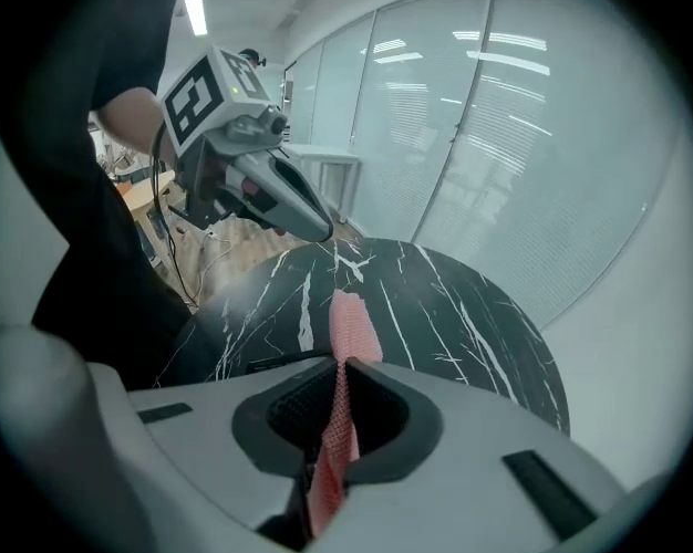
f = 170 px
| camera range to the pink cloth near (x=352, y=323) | 12.5 centimetres |
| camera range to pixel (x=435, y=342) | 24.7 centimetres |
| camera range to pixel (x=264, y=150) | 12.5 centimetres |
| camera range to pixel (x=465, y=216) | 89.1 centimetres |
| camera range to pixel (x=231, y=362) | 18.0 centimetres |
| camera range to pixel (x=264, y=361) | 17.8 centimetres |
